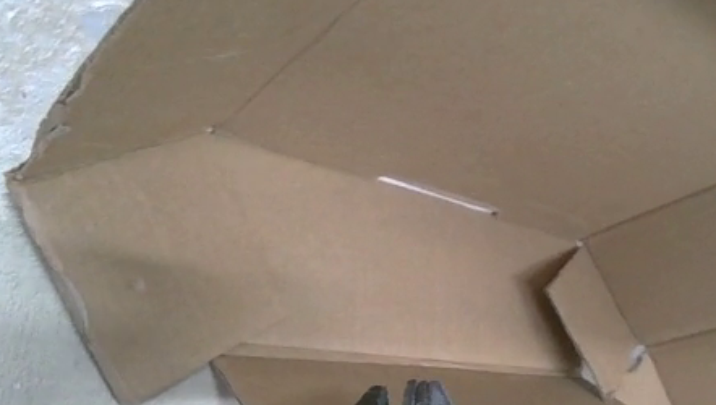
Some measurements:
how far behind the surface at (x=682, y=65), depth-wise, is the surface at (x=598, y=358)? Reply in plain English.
Depth-wise, the surface at (x=598, y=358) exceeds the surface at (x=682, y=65) by 8.5cm.
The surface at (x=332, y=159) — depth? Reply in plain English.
In camera coordinates, the surface at (x=332, y=159) has a depth of 22.6cm.
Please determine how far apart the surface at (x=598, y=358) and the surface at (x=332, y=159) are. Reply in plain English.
The surface at (x=598, y=358) and the surface at (x=332, y=159) are 14.1cm apart.
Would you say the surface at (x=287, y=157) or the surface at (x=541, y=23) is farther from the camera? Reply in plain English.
Comparing how far the surface at (x=287, y=157) and the surface at (x=541, y=23) are from the camera, the farther is the surface at (x=287, y=157).
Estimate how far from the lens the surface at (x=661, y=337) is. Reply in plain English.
The surface at (x=661, y=337) lies at roughly 29.8cm from the camera.
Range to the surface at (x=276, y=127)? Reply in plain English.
The distance between the lens and the surface at (x=276, y=127) is 20.5cm.
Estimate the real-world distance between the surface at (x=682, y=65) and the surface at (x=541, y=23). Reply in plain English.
The distance of the surface at (x=682, y=65) from the surface at (x=541, y=23) is about 5.2cm.
